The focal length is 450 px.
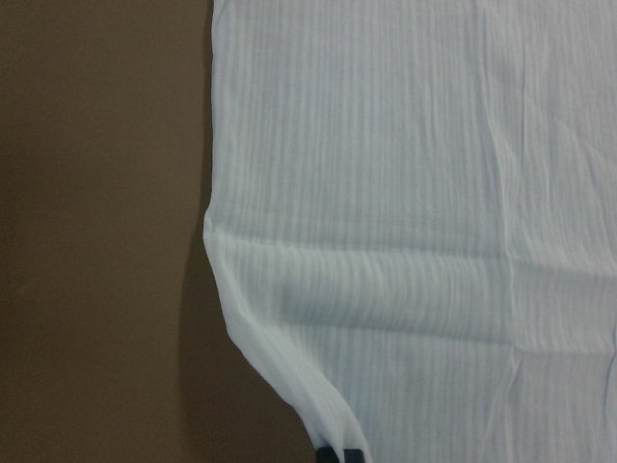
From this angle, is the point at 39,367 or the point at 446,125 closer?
the point at 39,367

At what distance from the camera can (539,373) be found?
214 millimetres

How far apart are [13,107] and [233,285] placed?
0.128 metres

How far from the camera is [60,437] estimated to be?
172 mm

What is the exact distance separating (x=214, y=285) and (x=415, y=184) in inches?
4.35

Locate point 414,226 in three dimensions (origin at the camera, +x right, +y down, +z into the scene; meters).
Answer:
(0.052, -0.004, 0.221)

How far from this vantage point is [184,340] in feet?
0.621

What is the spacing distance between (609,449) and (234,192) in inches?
8.51

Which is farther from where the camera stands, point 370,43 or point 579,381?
point 370,43

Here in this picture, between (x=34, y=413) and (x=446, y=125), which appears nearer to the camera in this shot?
(x=34, y=413)

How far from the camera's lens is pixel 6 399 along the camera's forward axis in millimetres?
172

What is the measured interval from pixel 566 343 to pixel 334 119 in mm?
161

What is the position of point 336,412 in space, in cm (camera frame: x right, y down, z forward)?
(1.0, 6.6, 16.6)

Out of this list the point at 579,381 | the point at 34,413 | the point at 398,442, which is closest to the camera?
the point at 34,413

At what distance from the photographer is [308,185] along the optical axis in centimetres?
21.6

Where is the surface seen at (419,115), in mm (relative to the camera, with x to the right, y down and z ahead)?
(59, -63, 238)

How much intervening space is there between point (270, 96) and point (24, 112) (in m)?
0.112

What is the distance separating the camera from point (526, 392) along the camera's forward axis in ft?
0.692

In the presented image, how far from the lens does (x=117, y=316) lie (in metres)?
0.187

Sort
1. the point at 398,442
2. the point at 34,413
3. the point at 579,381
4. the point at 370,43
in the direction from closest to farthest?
the point at 34,413, the point at 398,442, the point at 579,381, the point at 370,43

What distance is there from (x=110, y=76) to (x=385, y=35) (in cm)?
14.4

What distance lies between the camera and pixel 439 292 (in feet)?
0.707

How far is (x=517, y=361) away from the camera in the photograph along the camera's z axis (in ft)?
0.701
